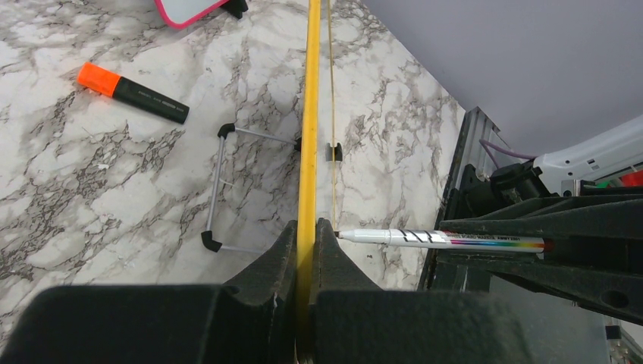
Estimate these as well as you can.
Look at the orange cap at (x=97, y=79). Is the yellow strip at (x=311, y=90) farther from the camera than that, or closer?
closer

The yellow strip at (x=311, y=90) is the destination. Which way should the orange cap at (x=97, y=79) be pushed: left or right?
right

